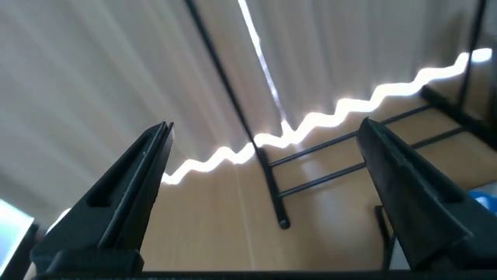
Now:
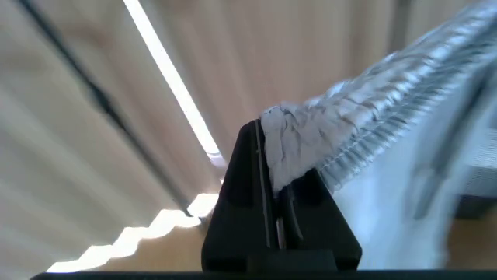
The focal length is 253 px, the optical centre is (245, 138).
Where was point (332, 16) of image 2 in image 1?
out of view
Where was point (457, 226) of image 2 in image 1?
out of view
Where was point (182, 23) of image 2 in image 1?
out of view
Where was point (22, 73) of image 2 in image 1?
out of view
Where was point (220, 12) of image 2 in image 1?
out of view
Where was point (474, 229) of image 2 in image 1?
out of view
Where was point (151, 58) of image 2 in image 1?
out of view
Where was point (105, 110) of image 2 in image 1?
out of view
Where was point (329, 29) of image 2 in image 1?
out of view
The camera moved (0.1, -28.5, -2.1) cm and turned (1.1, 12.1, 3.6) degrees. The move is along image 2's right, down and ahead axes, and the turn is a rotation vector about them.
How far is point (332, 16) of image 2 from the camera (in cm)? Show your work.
In image 1: out of view, so can't triangulate
Depth ~ 81.4 cm
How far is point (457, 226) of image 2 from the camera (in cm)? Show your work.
In image 1: out of view, so can't triangulate
Depth ~ 87.9 cm
